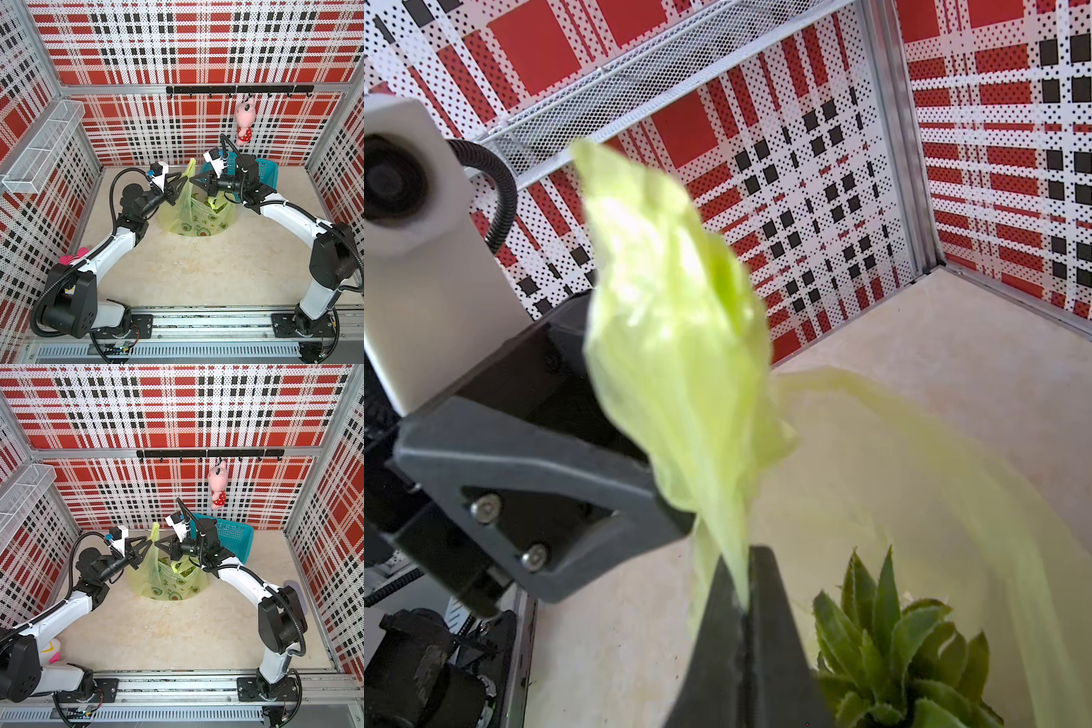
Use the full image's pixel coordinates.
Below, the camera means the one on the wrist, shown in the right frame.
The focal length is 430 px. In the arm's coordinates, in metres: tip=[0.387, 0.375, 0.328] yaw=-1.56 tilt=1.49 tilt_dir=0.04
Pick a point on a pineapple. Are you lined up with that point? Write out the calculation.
Pineapple: at (900, 655)
Going straight down, the gripper lands at: (744, 588)
Gap right in the picture ~ 0.024 m
Gap up in the picture ~ 0.032 m (measured parallel to the ground, though from here the point appears below the landing spot)
Picture right, in the arm's axes = (cos(yaw), sin(yaw)) = (cos(-1.56), sin(-1.56)) = (0.011, -1.000)
Picture up, in the arm's axes = (-sin(yaw), cos(yaw)) = (1.000, 0.011)
Move = gap right * picture right + gap up * picture up = 0.024 * (0.011, -1.000) + 0.032 * (1.000, 0.011) = (0.032, -0.024) m
New position = tip + move = (0.387, 0.375) + (0.032, -0.024) = (0.419, 0.351) m
Length of the move = sqrt(0.032**2 + (-0.024)**2) = 0.040 m
Lined up (within 0.02 m)? 0.040 >= 0.02, so no
